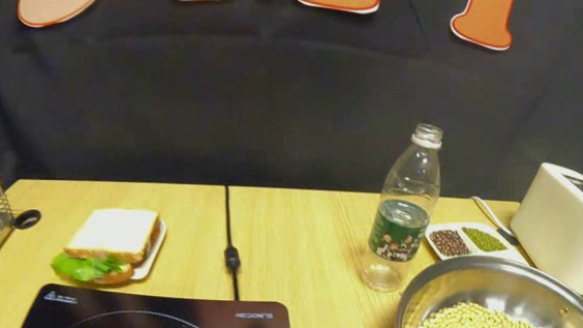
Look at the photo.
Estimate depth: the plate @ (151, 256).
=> Approximately 39.6 centimeters.
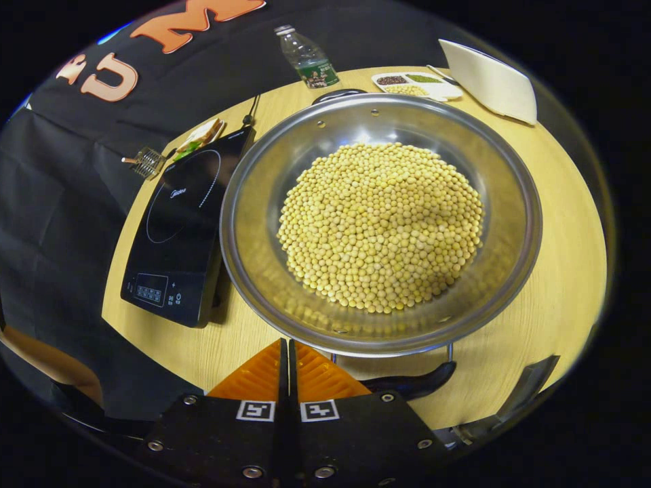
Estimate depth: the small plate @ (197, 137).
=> Approximately 36.8 centimeters.
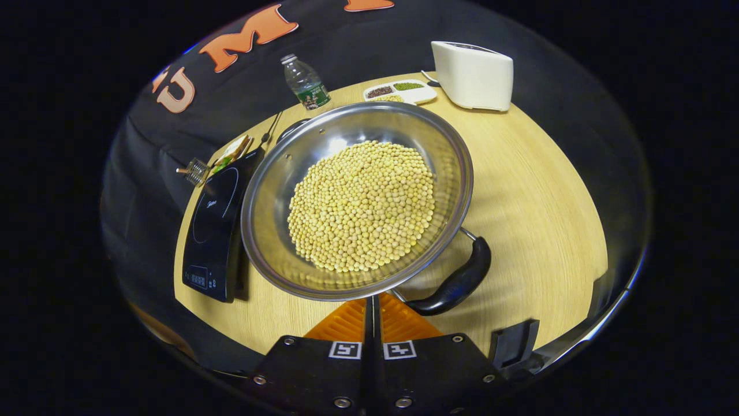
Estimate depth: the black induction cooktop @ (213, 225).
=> Approximately 24.2 centimeters.
